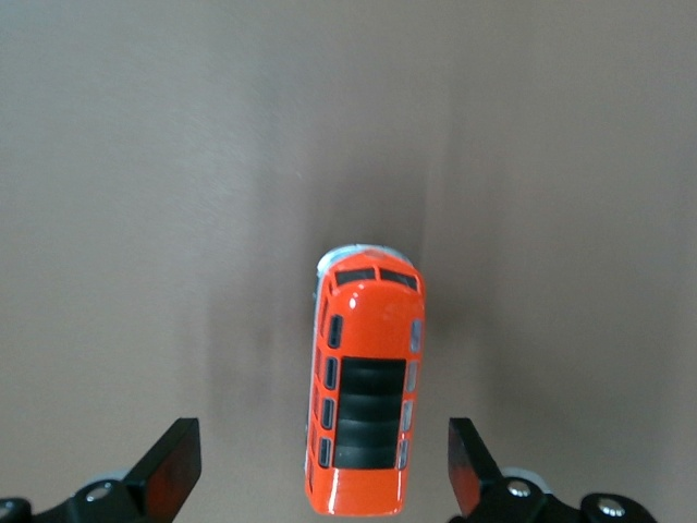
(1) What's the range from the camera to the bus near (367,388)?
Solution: 161 mm
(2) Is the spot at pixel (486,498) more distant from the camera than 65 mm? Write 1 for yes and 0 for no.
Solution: 1
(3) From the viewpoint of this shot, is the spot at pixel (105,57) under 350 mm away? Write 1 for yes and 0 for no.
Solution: 1
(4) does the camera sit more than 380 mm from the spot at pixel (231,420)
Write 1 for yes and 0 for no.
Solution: 0
